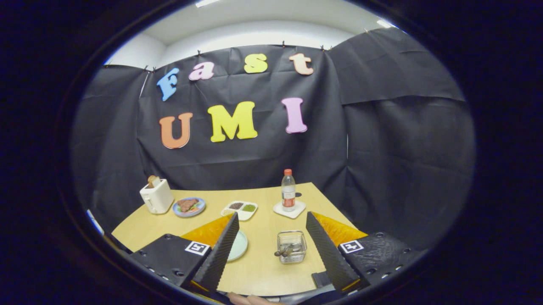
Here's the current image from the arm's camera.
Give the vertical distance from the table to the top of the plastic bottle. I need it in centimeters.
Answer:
~21.8 cm.
